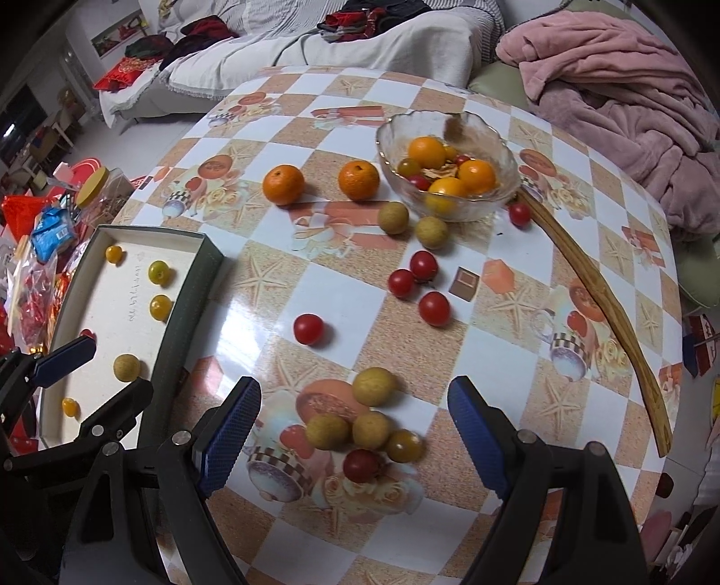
- check: width of the yellow-green fruit at (x=373, y=384) < 1 cm? True or false?
- false
- How far do you reckon the long wooden stick at (x=591, y=277) is from the red tomato at (x=308, y=326)? No need to be exact.
- about 25 cm
- So how far away from us is the yellow-green fruit at (x=373, y=384) in this picture? No need to be exact.
- about 16 cm
